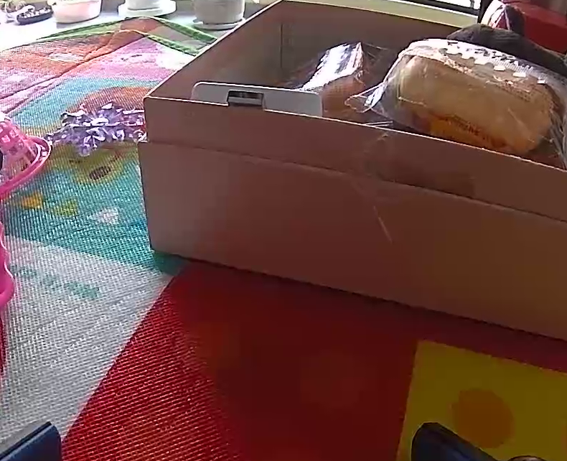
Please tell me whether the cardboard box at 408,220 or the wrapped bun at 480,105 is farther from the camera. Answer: wrapped bun
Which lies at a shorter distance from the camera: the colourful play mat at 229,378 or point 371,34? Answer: colourful play mat at 229,378
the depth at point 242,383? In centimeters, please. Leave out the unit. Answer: 16.8
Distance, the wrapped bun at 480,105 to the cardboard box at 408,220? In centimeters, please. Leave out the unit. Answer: 7.5
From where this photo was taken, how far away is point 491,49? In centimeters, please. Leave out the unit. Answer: 24.7
